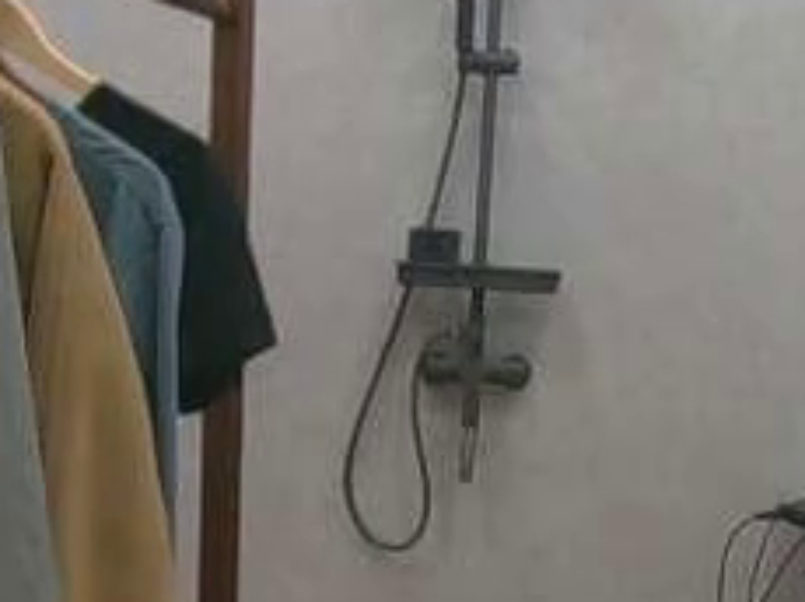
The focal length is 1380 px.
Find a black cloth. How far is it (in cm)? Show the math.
Location: (225, 309)
Opposite edges: (144, 107), (235, 379)
Size in the image = sqrt((235 - 144)**2 + (379 - 107)**2) = 287 px
True size ~ 25.5 cm
Depth = focal length * true size / size in the image = 1380 * 25.5 / 287 = 122.6 cm
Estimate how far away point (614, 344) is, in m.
2.477
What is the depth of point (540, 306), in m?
2.472
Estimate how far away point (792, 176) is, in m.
2.442
